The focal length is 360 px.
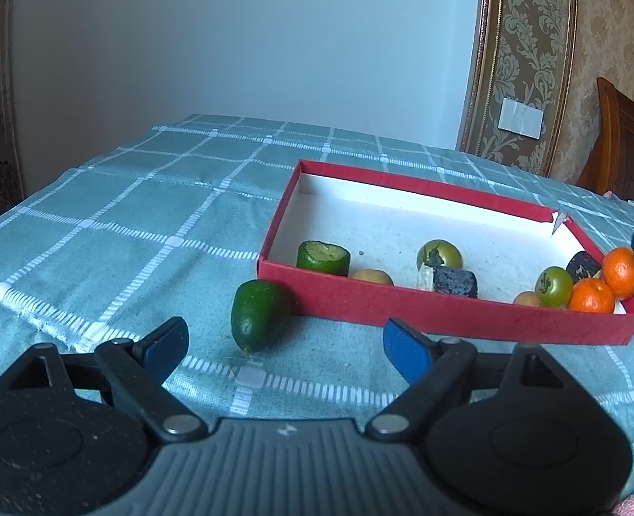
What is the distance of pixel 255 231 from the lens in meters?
0.286

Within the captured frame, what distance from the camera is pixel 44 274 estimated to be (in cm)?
19.1

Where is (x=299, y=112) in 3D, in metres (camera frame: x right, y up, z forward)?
(-0.040, 0.355, 0.820)

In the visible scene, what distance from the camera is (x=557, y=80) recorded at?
0.792 metres

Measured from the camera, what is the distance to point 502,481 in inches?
1.75

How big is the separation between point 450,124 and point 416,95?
0.398 feet

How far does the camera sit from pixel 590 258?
0.256 m

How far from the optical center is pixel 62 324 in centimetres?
16.1

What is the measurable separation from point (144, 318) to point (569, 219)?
0.428 m

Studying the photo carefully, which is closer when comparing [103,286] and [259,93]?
[103,286]

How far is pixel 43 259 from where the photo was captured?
0.204 metres

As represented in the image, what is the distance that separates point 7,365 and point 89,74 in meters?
0.844

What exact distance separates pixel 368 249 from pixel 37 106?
94.2 cm

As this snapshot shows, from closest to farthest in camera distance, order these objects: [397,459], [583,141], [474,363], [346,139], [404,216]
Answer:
[397,459], [474,363], [404,216], [346,139], [583,141]

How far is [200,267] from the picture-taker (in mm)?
232

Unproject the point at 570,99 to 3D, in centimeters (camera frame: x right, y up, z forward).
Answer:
(87.3, 50.8, 88.0)

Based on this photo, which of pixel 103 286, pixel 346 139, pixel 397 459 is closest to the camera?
pixel 397 459

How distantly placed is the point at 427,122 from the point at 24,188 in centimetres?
116.1

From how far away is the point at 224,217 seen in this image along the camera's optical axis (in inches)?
11.67

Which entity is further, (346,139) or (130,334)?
(346,139)

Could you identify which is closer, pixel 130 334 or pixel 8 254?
pixel 130 334

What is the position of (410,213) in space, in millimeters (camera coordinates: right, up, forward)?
(94, 44, 346)
